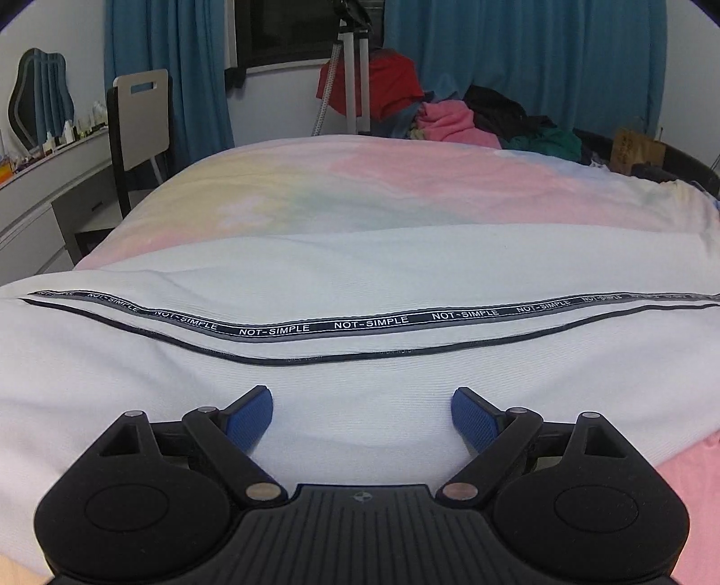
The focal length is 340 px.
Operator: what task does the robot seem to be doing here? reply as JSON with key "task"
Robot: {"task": "handling a garment laid out on a bed, maybe to fold or spread it"}
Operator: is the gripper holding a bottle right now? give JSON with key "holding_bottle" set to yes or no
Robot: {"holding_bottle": "no"}
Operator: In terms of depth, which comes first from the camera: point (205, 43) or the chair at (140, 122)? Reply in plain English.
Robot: Going with the chair at (140, 122).
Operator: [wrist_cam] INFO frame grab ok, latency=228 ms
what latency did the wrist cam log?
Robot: The wrist cam logged a latency of 228 ms.
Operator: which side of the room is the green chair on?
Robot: The chair is on the left, but it's beige and black rather than green.
